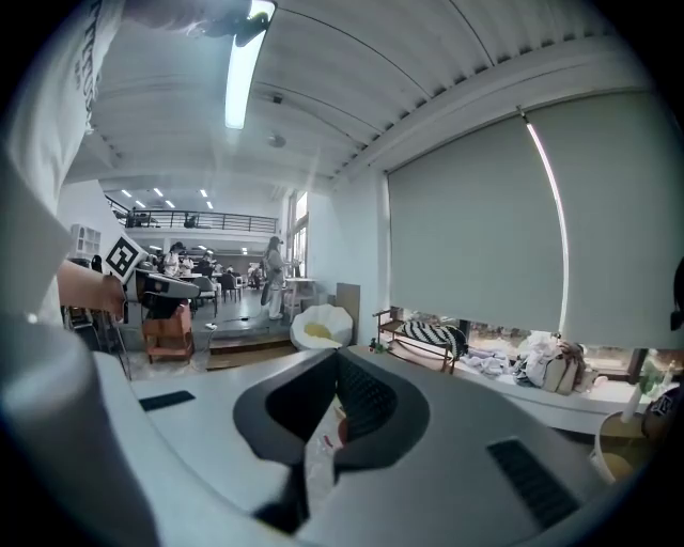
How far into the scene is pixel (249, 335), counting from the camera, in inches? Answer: 85 inches
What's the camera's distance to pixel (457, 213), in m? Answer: 1.26 metres
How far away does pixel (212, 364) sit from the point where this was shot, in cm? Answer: 144 centimetres
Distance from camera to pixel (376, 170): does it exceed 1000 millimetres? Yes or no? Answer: Yes
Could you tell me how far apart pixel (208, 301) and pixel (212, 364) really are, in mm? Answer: 2832 millimetres
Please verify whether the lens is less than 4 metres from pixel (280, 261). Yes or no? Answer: Yes
